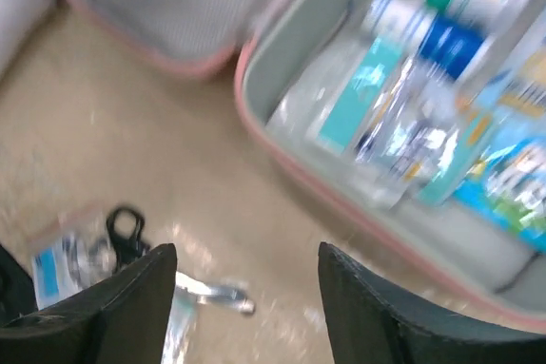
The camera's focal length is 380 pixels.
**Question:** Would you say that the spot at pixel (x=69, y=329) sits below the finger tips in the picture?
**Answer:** Yes.

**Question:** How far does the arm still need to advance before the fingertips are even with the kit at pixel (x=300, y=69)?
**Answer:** Along the gripper's pointing direction, the kit at pixel (x=300, y=69) lies ahead of the fingertips by 17.3 cm.

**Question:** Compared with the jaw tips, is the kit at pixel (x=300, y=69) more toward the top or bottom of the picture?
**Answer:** The kit at pixel (x=300, y=69) is nearer the top of the picture than the jaw tips.

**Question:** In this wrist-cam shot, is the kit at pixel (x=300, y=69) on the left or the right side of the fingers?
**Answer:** Relative to my fingers, the kit at pixel (x=300, y=69) is on my right.

